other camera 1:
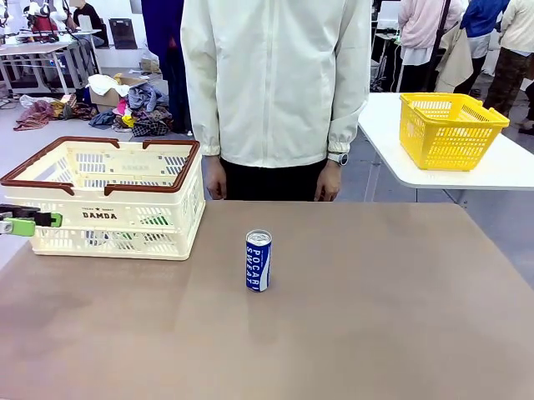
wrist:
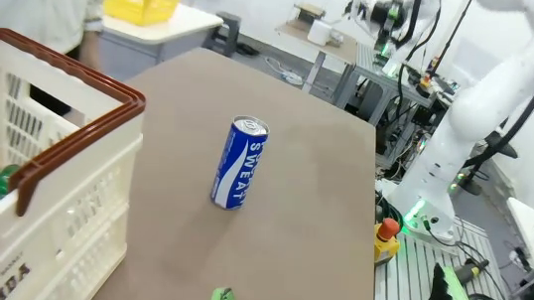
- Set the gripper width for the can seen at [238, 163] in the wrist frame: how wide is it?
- 5.0 cm
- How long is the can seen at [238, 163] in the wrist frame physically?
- 14.0 cm
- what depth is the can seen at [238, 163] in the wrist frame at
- 48.3 cm
